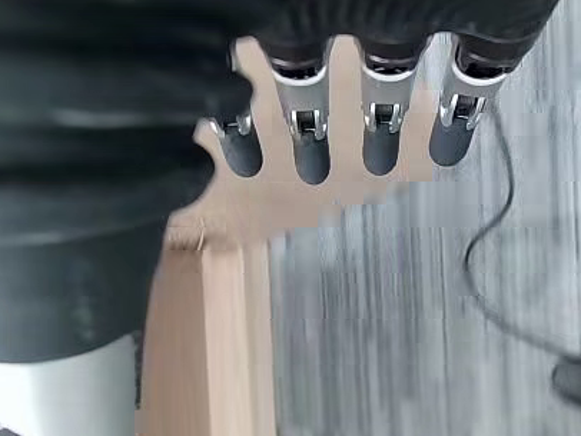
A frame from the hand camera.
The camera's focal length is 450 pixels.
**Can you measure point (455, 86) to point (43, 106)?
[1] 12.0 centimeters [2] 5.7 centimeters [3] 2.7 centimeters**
1

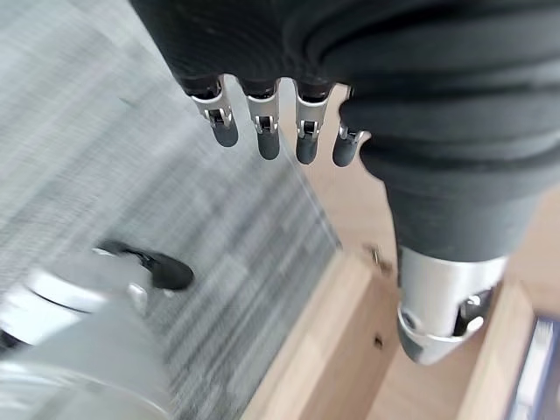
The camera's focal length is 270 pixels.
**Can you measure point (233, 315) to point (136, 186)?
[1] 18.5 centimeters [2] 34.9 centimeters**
2

